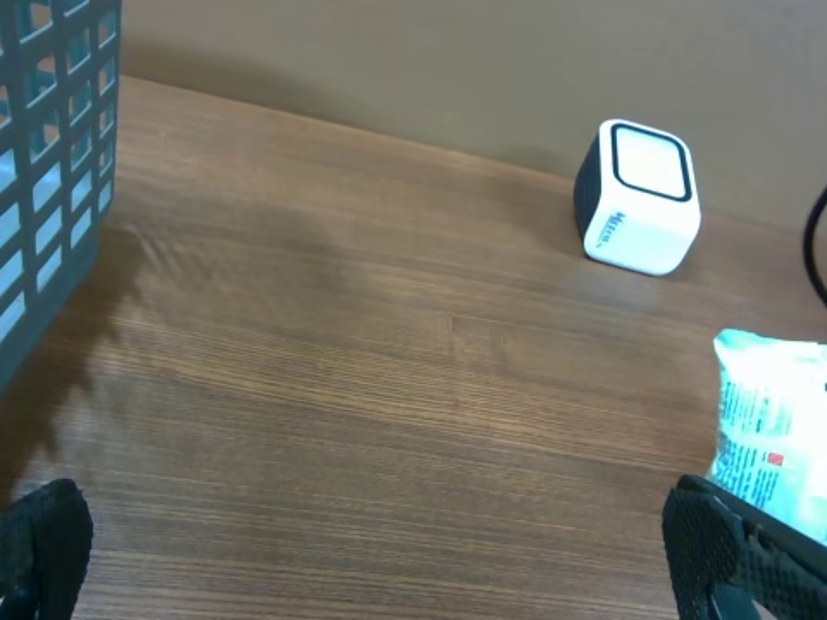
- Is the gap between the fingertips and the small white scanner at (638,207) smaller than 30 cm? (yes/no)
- no
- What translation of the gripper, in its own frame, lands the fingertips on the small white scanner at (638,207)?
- right by 21.1 cm, then down by 5.2 cm, then forward by 37.7 cm
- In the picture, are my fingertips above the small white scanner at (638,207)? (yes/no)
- no
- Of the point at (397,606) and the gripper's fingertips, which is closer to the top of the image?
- the gripper's fingertips
